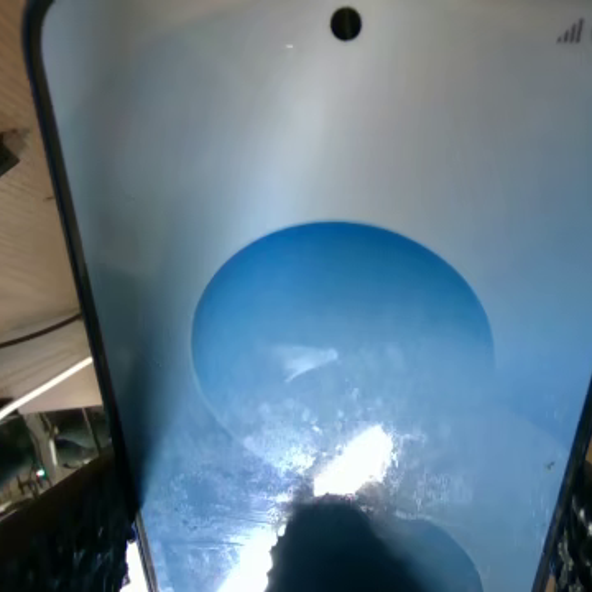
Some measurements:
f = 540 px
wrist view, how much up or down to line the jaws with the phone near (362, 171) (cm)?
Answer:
You need 5.7 cm up.
